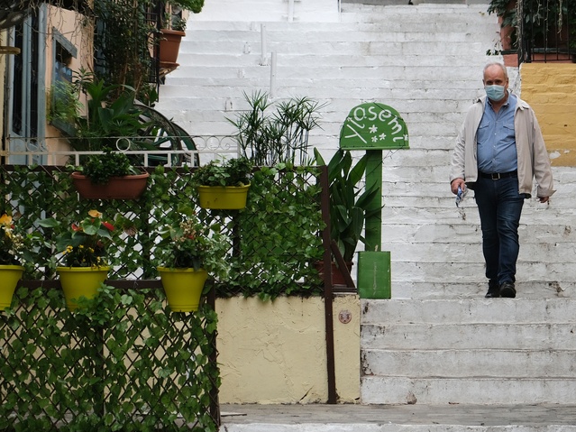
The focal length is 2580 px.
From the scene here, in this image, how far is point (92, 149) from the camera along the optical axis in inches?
833

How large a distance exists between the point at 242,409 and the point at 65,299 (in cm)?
239

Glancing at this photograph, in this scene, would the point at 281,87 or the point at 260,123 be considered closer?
the point at 260,123

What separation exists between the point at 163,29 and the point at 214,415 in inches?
638

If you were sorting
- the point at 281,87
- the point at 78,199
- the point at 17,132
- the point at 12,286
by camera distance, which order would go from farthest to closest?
the point at 281,87 → the point at 17,132 → the point at 78,199 → the point at 12,286

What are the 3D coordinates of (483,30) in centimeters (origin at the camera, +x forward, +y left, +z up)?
(3289, -250, 237)

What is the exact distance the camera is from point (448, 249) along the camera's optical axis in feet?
66.9

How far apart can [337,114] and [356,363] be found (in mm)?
11725

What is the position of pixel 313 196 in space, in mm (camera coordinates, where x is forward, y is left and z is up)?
(15360, -150, 118)

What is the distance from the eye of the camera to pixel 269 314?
15.4 m

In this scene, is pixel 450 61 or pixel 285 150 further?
pixel 450 61

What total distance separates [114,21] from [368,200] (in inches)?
325

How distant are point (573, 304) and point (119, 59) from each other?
31.2 feet

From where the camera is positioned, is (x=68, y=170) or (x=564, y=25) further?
(x=564, y=25)

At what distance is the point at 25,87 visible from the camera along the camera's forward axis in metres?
19.2

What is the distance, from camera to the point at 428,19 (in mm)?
33624

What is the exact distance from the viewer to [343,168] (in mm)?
17540

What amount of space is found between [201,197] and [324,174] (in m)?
0.83

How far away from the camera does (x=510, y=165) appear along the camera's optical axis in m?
17.4

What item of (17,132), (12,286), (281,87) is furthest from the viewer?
(281,87)

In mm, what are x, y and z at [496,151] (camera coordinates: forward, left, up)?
(17452, -1410, 439)

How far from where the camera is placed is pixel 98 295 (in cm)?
1247

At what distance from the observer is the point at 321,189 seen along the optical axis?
50.4 ft
